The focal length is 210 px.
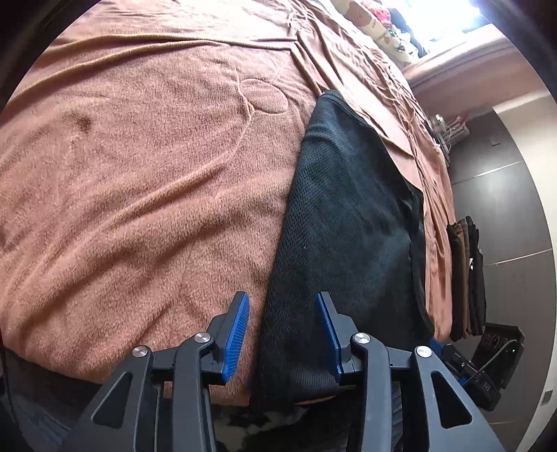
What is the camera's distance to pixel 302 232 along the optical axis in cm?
14.8

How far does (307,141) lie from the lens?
178 millimetres

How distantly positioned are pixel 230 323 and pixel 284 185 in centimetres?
10.9

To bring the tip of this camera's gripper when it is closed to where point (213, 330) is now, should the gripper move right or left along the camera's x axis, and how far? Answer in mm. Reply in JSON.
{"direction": "left", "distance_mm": 28}

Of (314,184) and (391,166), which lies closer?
(314,184)

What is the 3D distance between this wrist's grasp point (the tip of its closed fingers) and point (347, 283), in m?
0.066

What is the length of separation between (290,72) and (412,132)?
47.1 cm

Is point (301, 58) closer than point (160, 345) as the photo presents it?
No

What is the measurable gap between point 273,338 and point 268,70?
26.6cm

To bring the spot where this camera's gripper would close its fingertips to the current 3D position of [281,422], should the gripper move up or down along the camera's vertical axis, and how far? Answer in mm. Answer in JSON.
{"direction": "down", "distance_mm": 379}

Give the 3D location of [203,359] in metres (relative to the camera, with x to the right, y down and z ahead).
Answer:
(-0.029, 0.044, 0.068)

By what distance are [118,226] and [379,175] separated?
0.266m

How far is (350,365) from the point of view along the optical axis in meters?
0.066

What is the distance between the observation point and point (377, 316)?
17.8cm

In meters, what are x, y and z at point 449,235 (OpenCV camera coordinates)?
(0.486, -0.017, 0.469)

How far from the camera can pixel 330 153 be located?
0.183 m

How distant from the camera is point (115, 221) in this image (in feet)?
0.274

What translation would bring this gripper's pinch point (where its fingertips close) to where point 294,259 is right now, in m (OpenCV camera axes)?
(0.010, -0.023, 0.009)

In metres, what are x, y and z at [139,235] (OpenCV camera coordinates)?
(-0.069, -0.003, 0.089)

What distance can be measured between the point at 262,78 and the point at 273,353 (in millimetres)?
250

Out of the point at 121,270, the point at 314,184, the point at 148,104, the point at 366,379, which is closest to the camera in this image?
the point at 366,379

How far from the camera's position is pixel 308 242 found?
14.8cm

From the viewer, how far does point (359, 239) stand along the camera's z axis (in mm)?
185

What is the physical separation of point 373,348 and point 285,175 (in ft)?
0.443

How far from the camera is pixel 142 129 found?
0.333ft

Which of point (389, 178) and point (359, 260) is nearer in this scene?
point (359, 260)

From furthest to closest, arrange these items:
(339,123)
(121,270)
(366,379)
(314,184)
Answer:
(339,123) > (314,184) > (121,270) > (366,379)
